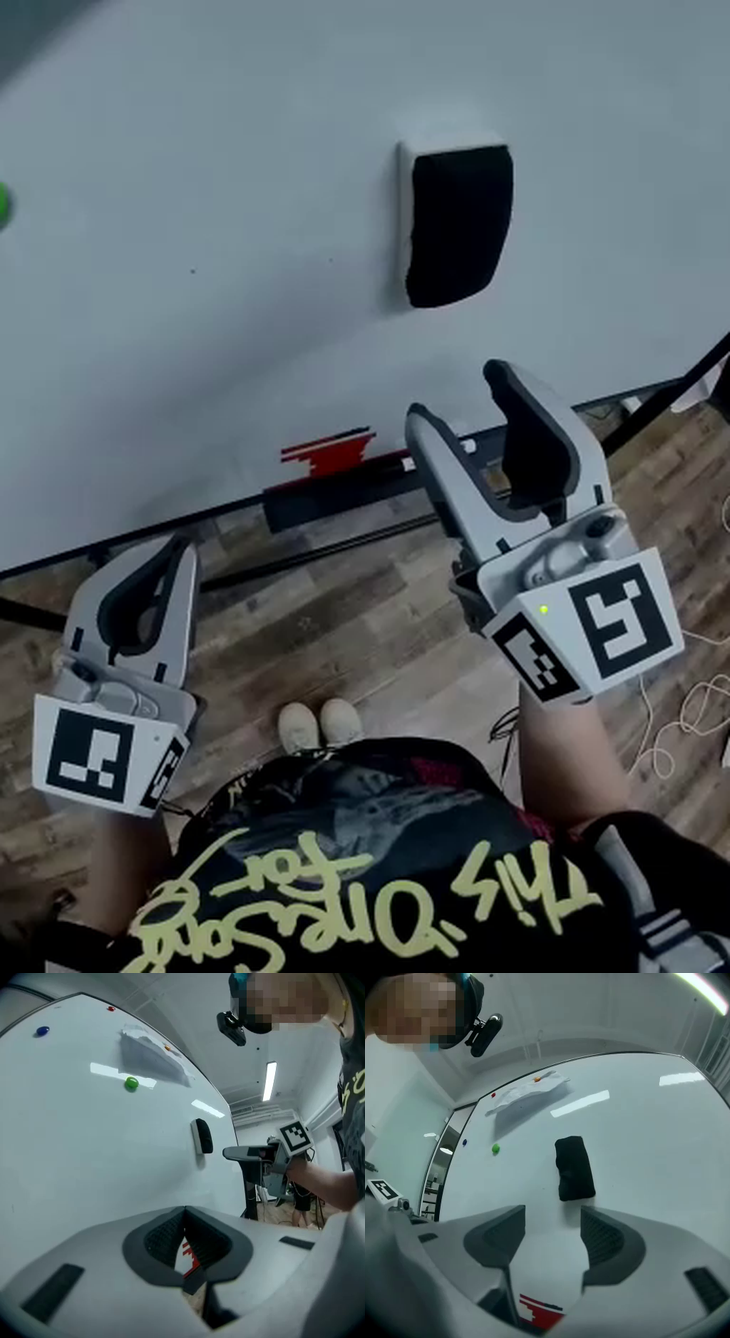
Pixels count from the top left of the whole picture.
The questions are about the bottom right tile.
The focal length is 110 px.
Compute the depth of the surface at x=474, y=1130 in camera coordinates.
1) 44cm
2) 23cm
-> 1) 44cm
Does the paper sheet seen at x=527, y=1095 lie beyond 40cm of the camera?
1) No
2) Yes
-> 1) No
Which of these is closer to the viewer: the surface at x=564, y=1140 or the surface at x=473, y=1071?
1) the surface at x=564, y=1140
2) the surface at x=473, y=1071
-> 1) the surface at x=564, y=1140
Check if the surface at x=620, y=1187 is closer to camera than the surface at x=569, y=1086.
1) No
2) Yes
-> 2) Yes
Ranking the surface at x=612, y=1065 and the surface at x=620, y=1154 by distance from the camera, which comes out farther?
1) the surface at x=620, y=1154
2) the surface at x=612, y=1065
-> 2) the surface at x=612, y=1065
